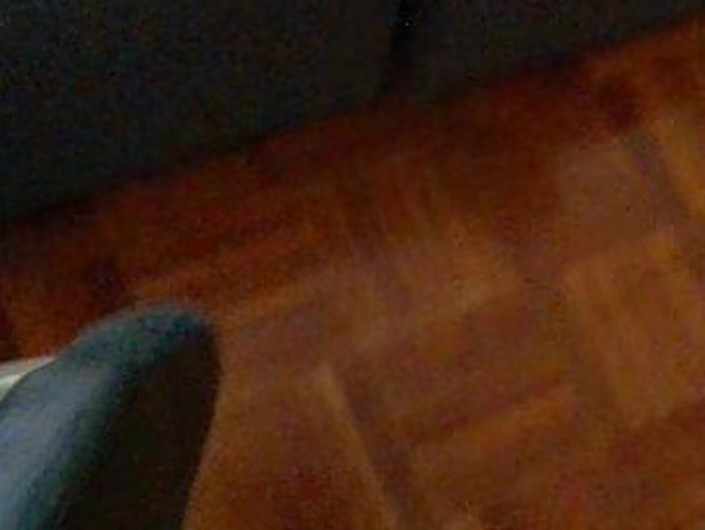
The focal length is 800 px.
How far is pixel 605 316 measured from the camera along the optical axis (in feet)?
2.315

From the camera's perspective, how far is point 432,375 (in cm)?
67.9

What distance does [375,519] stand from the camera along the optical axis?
642mm

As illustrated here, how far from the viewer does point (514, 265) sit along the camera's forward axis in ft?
2.353

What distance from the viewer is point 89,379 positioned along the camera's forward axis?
7.4 cm

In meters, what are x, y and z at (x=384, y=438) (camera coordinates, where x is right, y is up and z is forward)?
(0.027, -0.147, 0.661)

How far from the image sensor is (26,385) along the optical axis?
0.076 metres

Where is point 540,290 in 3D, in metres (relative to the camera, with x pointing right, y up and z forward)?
(0.173, -0.024, 0.710)

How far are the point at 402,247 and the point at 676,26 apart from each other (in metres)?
0.386

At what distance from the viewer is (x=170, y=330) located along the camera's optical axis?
0.293ft

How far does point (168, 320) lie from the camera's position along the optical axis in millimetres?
91

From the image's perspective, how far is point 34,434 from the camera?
0.067m

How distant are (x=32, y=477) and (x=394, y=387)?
0.623m

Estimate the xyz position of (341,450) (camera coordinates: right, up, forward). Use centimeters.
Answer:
(-0.9, -15.6, 65.8)
